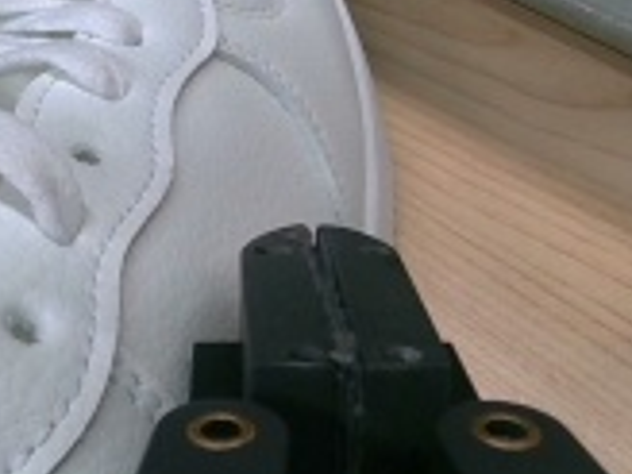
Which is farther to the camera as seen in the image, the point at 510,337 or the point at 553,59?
the point at 553,59

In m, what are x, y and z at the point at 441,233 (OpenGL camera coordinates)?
(0.027, 0.001, -0.190)

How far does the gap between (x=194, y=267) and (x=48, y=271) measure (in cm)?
1.9

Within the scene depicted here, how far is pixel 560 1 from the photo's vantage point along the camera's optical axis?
21.2cm

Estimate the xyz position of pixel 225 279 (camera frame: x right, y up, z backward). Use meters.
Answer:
(-0.012, -0.005, -0.107)

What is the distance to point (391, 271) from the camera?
0.098 m

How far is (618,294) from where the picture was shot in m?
0.179

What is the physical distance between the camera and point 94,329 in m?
0.088

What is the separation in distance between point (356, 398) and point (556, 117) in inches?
5.57

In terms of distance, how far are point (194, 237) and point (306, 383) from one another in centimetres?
3.4

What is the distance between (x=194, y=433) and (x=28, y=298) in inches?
1.14

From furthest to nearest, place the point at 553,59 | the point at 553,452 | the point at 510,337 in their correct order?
1. the point at 553,59
2. the point at 510,337
3. the point at 553,452

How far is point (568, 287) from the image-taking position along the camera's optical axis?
7.14 inches

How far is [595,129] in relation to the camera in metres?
0.200

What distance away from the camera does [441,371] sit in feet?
0.261

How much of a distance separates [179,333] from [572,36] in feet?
0.512

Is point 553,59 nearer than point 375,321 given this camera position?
No

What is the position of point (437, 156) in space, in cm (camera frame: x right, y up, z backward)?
(2.8, 1.9, -20.1)

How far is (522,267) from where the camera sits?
0.185m

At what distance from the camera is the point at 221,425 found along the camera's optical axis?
7.3cm

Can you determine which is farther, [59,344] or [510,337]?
[510,337]

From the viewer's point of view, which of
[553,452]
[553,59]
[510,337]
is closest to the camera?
[553,452]

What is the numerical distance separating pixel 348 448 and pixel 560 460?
0.019m
